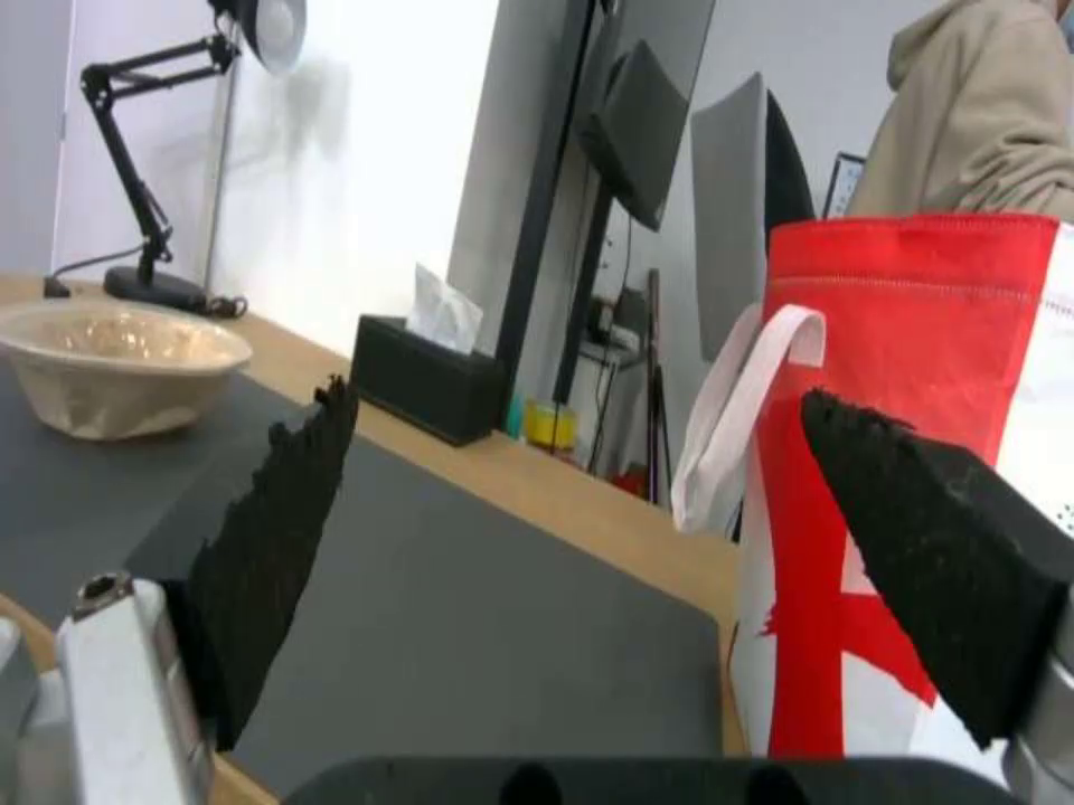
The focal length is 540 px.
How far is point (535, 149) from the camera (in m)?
1.149
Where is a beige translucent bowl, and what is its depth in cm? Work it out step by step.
Location: (110, 370)
Edges: (125, 303), (125, 437)
Size in pixels = 437 - 303 = 134 px
True size ≈ 12.7 cm
Depth = focal length × true size / size in pixels = 540 × 12.7 / 134 = 51.2 cm
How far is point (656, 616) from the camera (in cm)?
54.2
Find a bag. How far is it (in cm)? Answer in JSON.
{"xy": [945, 311], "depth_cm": 23.3}
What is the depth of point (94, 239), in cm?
119.5
